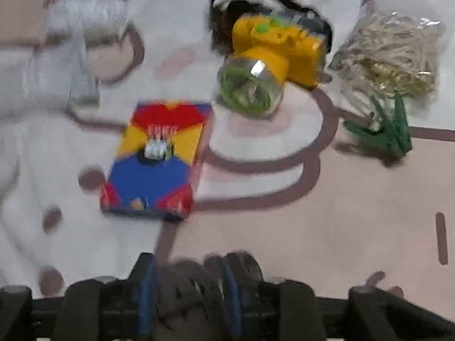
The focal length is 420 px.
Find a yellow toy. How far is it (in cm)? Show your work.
Location: (273, 53)
Edges: (256, 116), (287, 20)
Apparent size = sqrt((287 - 256)^2 + (116 - 20)^2) = 101 px
Real size ≈ 7.7 cm
Distance = focal length * real size / apparent size = 420 * 7.7 / 101 = 32.0 cm
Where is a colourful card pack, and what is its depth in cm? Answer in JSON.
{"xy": [156, 168], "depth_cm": 28.0}
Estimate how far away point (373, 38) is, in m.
0.297
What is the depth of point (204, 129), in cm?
29.2
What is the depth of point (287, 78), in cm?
32.5
